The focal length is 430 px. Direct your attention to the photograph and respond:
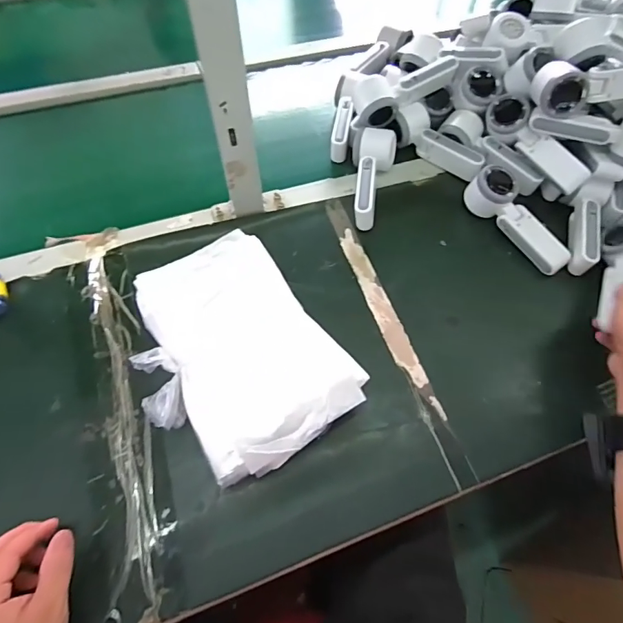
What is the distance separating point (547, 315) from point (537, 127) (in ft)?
0.85

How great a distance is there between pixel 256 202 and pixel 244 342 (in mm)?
203

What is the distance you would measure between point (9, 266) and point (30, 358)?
0.459ft

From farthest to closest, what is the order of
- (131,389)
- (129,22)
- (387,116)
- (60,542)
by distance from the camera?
1. (129,22)
2. (387,116)
3. (131,389)
4. (60,542)

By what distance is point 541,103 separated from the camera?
0.53 metres

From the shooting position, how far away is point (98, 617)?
1.307ft

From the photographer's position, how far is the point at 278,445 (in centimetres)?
42.0

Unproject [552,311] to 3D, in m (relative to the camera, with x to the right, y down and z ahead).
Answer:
(0.323, -0.002, 0.565)

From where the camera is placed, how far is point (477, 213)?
0.60 meters

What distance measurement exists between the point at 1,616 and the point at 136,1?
3.606ft

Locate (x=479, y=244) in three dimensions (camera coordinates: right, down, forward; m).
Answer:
(0.238, -0.097, 0.593)

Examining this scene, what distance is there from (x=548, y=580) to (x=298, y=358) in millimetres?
849

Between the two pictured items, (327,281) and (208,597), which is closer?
(208,597)

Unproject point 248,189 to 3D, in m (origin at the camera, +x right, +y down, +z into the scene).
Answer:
(-0.079, -0.158, 0.546)

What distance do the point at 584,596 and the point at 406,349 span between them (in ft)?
2.36

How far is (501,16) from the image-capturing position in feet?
1.93

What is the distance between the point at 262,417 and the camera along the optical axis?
1.453ft

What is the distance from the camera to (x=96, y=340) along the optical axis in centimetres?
51.4

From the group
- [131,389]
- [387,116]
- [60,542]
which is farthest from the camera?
[387,116]

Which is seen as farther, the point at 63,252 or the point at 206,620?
the point at 206,620

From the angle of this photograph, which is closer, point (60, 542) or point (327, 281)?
point (60, 542)

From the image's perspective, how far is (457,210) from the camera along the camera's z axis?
0.60m

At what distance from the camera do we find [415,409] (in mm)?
480
